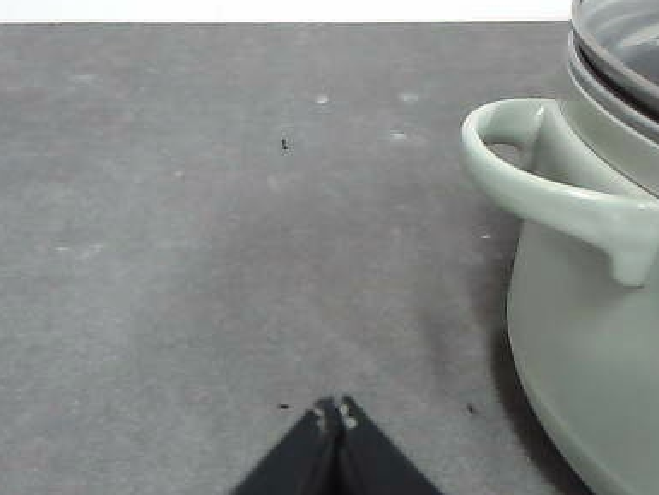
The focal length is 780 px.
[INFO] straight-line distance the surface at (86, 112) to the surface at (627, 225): 43.6 centimetres
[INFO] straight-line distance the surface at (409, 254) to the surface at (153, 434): 16.5 centimetres
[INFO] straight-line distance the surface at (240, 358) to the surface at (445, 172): 20.7 centimetres
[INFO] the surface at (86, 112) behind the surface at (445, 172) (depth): 7.3 centimetres
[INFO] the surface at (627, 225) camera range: 19.5 centimetres
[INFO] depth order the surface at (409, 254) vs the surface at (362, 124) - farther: the surface at (362, 124)
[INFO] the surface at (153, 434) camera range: 28.5 centimetres
